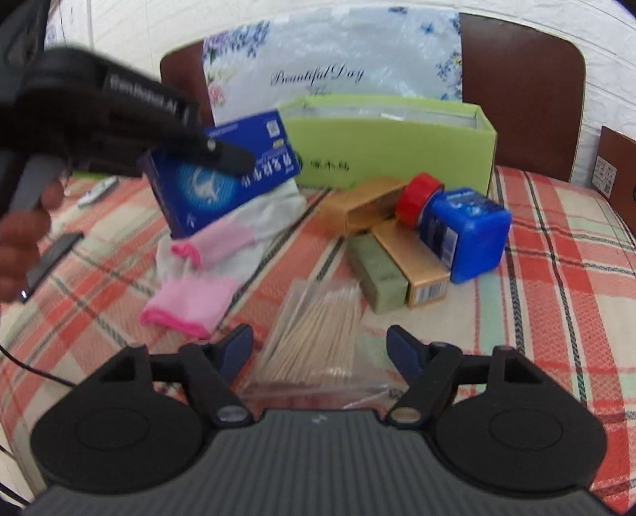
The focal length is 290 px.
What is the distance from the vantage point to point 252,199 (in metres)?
0.190

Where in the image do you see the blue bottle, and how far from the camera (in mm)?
[465,234], 185 mm

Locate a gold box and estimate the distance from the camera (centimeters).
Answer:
[413,262], 20.0 centimeters

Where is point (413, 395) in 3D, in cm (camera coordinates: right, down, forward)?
(2.3, 3.3, 6.3)

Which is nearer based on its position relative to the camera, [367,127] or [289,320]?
[289,320]

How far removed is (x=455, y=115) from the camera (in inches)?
14.13

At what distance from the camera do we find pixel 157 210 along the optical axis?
14.26 inches

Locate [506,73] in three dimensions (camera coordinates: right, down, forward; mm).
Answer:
(278, -273, 308)

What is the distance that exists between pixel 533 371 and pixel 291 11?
579mm

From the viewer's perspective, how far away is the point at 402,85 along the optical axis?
1.280 ft

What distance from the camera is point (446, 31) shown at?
1.016 feet

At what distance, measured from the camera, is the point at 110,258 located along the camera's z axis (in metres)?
0.278

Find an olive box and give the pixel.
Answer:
(378, 274)

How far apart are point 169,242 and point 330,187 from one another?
0.628 feet

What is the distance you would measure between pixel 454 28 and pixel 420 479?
1.614 ft

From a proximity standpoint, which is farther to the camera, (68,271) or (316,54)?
(316,54)

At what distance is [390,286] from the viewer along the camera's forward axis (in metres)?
0.184

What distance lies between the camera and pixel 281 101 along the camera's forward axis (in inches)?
19.02

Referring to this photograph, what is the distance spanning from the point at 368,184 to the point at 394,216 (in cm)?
3.6

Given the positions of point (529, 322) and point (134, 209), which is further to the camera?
point (134, 209)
